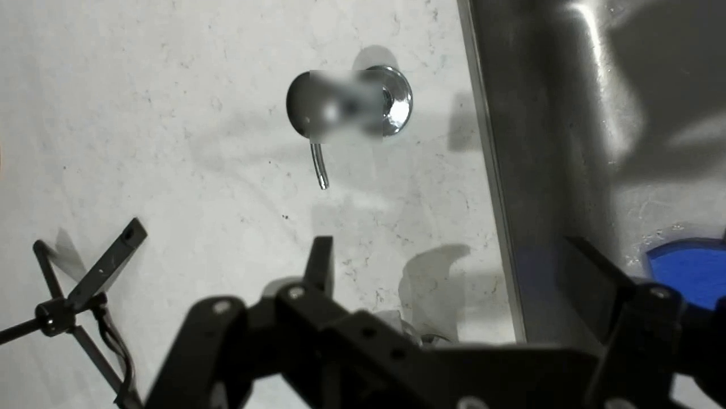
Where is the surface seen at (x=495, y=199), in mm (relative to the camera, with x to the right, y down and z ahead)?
(85, -4, 275)

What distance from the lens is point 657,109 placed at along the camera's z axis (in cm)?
40.2

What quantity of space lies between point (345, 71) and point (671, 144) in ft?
1.07

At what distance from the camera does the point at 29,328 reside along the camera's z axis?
50.8cm

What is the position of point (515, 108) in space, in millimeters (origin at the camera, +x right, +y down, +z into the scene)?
(131, -85, 366)

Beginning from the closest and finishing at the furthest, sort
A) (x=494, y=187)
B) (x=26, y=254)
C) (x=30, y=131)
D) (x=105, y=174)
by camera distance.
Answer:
(x=494, y=187) → (x=105, y=174) → (x=30, y=131) → (x=26, y=254)

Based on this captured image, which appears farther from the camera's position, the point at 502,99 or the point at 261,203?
the point at 261,203

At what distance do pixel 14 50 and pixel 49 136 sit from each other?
128 mm

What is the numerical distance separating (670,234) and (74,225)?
2.406ft

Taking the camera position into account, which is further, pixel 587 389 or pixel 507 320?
pixel 507 320

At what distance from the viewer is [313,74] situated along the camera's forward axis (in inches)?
9.00

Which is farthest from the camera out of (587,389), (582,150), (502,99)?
(582,150)

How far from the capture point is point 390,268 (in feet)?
1.07

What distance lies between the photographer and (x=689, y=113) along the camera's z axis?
393mm

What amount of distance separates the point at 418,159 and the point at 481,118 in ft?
0.17

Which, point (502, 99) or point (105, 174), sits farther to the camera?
point (105, 174)

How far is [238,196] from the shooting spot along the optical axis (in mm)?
396

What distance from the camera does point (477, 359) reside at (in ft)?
0.30

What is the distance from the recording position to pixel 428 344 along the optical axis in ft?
1.02

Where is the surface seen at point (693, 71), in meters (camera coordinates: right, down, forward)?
(0.303, -0.124, 0.386)

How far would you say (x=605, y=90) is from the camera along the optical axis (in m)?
0.41

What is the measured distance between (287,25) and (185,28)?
124 mm

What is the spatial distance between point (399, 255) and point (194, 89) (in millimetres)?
253
